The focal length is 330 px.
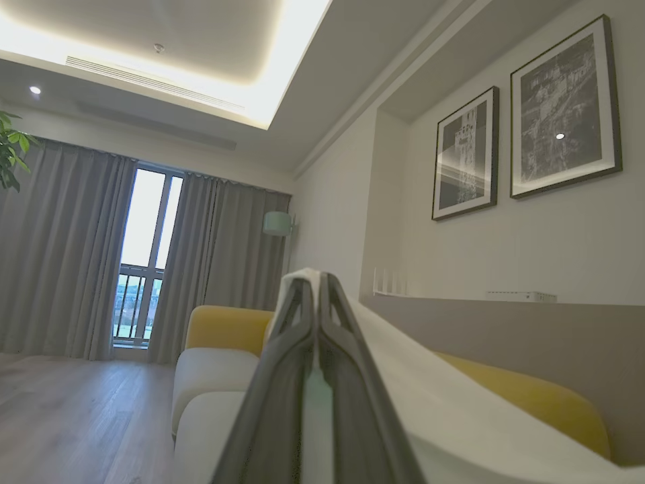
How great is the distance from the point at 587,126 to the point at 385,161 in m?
1.189

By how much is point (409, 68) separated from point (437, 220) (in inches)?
36.37

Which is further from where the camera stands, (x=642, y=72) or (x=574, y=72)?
(x=574, y=72)

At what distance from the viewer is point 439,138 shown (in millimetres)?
1978

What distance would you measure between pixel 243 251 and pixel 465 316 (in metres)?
2.850

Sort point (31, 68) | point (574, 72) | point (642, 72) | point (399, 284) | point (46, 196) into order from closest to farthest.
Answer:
point (642, 72) → point (574, 72) → point (399, 284) → point (31, 68) → point (46, 196)

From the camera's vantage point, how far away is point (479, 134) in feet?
5.541

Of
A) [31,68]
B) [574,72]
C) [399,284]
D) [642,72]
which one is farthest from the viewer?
[31,68]

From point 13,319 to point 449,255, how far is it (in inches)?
145.55

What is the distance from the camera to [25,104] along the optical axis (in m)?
3.100

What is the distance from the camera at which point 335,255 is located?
97.31 inches

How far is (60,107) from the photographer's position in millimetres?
3124

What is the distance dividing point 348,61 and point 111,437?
2.589m

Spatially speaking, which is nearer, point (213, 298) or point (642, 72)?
point (642, 72)

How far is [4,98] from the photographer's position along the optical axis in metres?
3.024

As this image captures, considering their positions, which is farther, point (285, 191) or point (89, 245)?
point (285, 191)

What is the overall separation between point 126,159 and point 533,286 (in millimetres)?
3739

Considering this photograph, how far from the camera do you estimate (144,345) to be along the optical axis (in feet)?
10.686

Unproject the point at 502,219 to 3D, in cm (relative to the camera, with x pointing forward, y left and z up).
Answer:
(151.8, -82.3, 10.2)

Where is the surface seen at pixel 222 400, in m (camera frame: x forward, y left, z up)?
(1.306, 0.410, -0.656)

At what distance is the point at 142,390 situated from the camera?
2.326m

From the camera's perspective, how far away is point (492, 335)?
114.1 centimetres

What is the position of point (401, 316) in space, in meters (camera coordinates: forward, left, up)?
(1.639, -0.396, -0.377)
